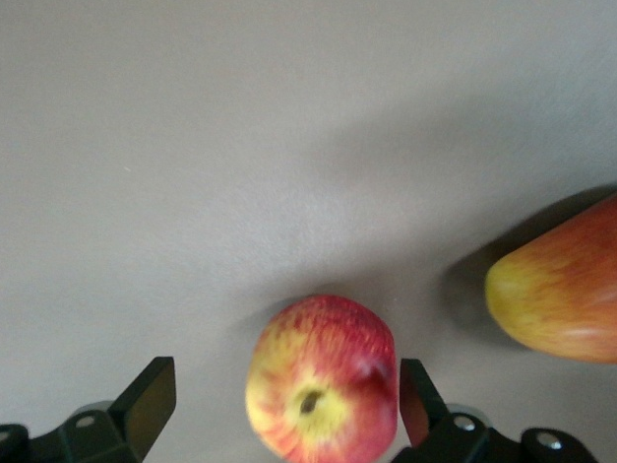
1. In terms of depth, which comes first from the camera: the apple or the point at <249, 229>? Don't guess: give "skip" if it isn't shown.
The apple
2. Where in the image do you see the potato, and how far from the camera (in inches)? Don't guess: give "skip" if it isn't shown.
skip
